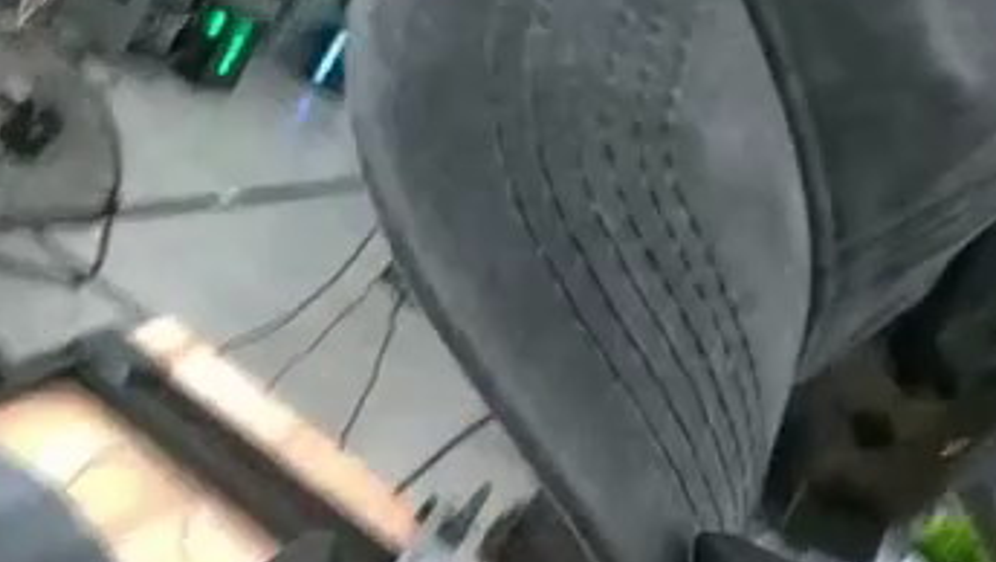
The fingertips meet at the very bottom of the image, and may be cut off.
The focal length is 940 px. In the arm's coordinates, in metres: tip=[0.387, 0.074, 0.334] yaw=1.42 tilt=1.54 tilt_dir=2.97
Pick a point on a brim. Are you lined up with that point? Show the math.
Brim: pixel (650, 302)
Going straight down, the gripper lands at: (508, 560)
Offset right in the picture ≈ -0.002 m
Offset up in the picture ≈ 0.011 m
Picture right, in the arm's axes = (cos(yaw), sin(yaw)) = (cos(1.42), sin(1.42)) = (0.150, 0.989)
Picture up, in the arm's axes = (-sin(yaw), cos(yaw)) = (-0.989, 0.150)
Move = offset right × picture right + offset up × picture up = -0.002 × (0.150, 0.989) + 0.011 × (-0.989, 0.150) = (-0.011, 0.000) m
Goal = tip + move = (0.387, 0.074) + (-0.011, 0.000) = (0.376, 0.074) m
Distance to move = √((-0.011)² + 0.000²) = 0.011 m
Lined up (within 0.02 m)? 0.011 < 0.02, so yes
